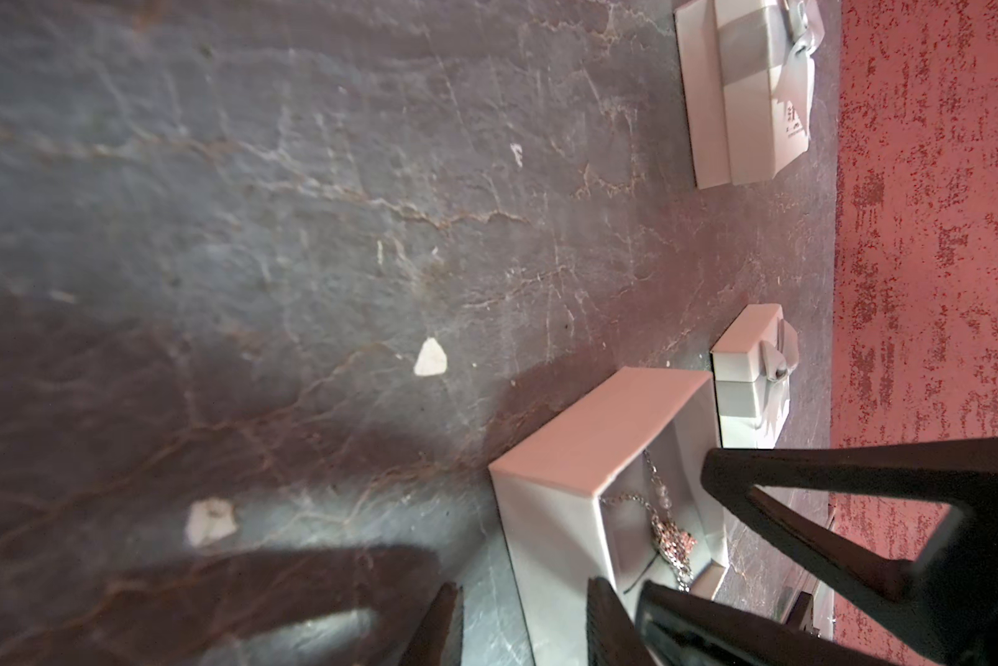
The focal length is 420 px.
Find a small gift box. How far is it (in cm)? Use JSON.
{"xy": [751, 38], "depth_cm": 16.9}
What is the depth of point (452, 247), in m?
0.10
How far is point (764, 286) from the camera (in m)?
0.30
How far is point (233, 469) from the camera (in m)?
0.07
